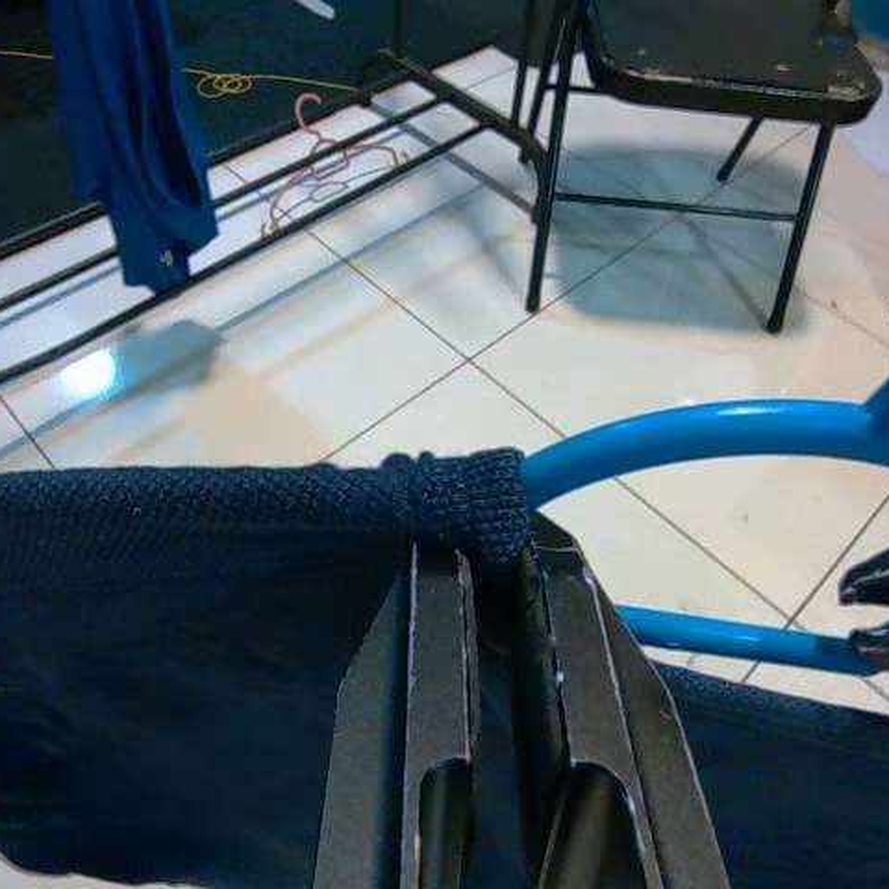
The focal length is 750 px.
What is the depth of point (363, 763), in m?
0.067
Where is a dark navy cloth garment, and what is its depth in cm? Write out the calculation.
Location: (136, 143)
Endpoints: (68, 152), (197, 126)
Size in the image = sqrt((197 - 68)^2 + (152 - 126)^2) = 132 px
Real size ≈ 14.3 cm
Depth = focal length * real size / size in the image = 750 * 14.3 / 132 = 81.2 cm
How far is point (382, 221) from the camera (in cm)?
123.5
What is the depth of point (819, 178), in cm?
111.3
